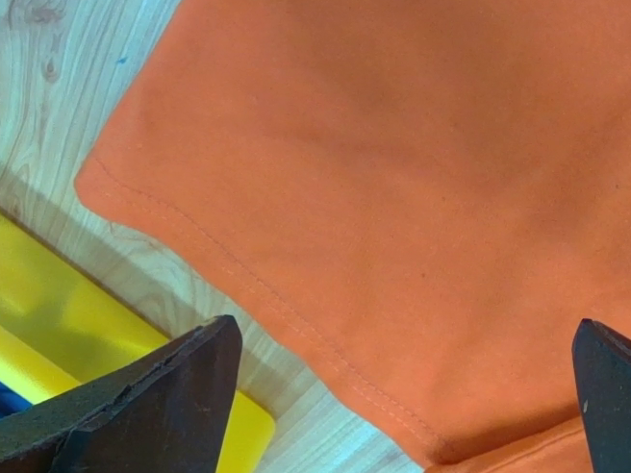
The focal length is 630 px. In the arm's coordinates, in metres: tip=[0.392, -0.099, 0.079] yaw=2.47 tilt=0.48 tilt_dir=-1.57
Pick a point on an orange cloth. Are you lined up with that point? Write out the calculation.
Orange cloth: at (492, 124)
Spot straight below the gripper: (473, 220)
Offset right in the picture ≈ 0.004 m
Offset up in the picture ≈ 0.033 m
Picture right, in the arm's axes = (cos(yaw), sin(yaw)) = (cos(2.47), sin(2.47)) = (-0.783, 0.622)
Picture up, in the arm's axes = (-sin(yaw), cos(yaw)) = (-0.622, -0.783)
Move = offset right · picture right + offset up · picture up = 0.004 · (-0.783, 0.622) + 0.033 · (-0.622, -0.783) = (-0.024, -0.023) m
New position = tip + move = (0.392, -0.099) + (-0.024, -0.023) = (0.368, -0.122) m
Length of the move = √((-0.024)² + (-0.023)²) = 0.033 m
Lined up (within 0.02 m)? 0.033 ≥ 0.02, so no
